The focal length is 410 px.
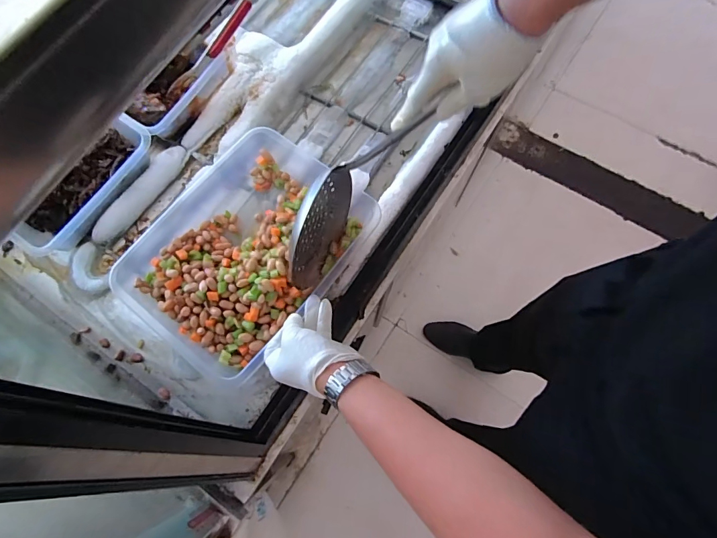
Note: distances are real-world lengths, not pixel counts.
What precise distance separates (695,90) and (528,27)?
7.244 ft

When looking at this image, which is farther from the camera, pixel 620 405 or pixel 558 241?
pixel 558 241

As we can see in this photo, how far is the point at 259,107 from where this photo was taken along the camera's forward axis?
26.91 inches

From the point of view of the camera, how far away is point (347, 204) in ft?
1.95

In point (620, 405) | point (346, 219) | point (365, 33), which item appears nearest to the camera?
point (620, 405)

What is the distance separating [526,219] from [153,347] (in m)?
1.34

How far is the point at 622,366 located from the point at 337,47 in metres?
0.68

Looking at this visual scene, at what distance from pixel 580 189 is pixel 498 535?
4.974 ft

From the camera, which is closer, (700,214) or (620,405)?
(620,405)

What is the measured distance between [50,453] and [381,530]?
123.3 cm

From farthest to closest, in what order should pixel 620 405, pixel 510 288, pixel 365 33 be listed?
1. pixel 510 288
2. pixel 365 33
3. pixel 620 405

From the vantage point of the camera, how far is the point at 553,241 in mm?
1500

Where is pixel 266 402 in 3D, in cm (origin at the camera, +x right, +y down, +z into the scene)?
(-12.8, 18.3, 55.4)

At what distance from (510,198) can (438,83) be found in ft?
4.11

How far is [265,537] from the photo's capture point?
0.91 metres

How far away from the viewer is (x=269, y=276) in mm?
537

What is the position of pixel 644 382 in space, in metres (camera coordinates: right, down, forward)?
(0.218, 0.087, 0.327)

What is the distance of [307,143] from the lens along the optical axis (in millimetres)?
676

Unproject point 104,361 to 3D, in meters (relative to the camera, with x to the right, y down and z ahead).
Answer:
(-0.365, 0.133, 0.562)

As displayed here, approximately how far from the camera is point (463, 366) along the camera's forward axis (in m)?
1.32

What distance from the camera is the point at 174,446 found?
1.104 ft

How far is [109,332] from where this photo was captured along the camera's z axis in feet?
1.91

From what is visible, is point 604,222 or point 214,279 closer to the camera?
point 214,279
